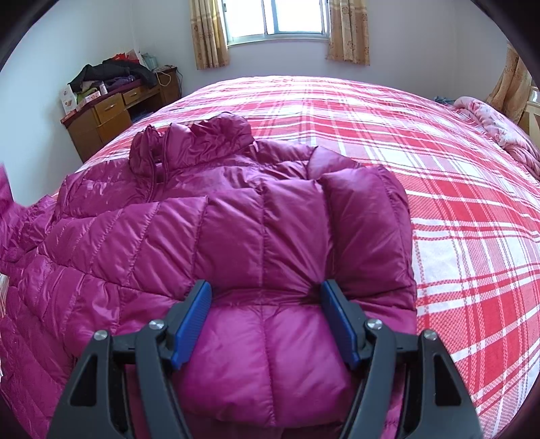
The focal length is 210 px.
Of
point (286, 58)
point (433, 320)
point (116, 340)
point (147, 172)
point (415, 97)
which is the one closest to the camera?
point (116, 340)

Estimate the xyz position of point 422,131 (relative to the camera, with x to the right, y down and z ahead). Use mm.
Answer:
(324, -204, 310)

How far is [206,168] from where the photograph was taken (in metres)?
0.213

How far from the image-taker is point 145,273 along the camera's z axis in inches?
4.71

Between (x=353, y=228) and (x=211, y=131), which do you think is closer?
(x=353, y=228)

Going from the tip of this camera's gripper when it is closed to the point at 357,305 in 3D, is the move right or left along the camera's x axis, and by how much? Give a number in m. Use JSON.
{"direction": "right", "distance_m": 0.044}

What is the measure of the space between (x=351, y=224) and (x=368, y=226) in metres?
0.011

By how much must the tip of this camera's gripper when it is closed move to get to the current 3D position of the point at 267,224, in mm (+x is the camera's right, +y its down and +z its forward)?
(1, -41, 5)

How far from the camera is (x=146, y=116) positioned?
1.490 metres

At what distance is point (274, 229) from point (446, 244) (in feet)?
0.490

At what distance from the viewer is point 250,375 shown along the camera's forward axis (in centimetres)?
7.9

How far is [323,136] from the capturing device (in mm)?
272

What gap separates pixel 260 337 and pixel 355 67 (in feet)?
6.250

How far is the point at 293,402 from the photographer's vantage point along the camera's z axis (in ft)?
0.224

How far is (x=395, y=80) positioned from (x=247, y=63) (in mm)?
1264

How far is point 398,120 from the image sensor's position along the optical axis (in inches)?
13.60

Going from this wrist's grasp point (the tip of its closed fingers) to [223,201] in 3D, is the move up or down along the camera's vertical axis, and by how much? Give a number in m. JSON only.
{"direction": "up", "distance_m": 0.057}

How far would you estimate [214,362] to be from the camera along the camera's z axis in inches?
3.26

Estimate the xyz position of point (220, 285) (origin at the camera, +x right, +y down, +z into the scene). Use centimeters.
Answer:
(-2.7, 3.3, 12.3)

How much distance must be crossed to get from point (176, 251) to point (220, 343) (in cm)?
6.6

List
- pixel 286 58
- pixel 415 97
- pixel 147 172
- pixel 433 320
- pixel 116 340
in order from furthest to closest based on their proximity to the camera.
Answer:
1. pixel 286 58
2. pixel 415 97
3. pixel 147 172
4. pixel 433 320
5. pixel 116 340

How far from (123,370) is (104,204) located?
0.211 metres

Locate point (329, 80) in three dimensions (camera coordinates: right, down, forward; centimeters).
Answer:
(29.4, -67.7, 75.4)

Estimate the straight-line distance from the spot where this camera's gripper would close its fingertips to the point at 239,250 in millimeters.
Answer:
30

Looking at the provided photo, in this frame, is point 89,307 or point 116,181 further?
point 116,181

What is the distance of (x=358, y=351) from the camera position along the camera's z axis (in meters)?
0.067

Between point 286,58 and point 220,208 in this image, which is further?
point 286,58
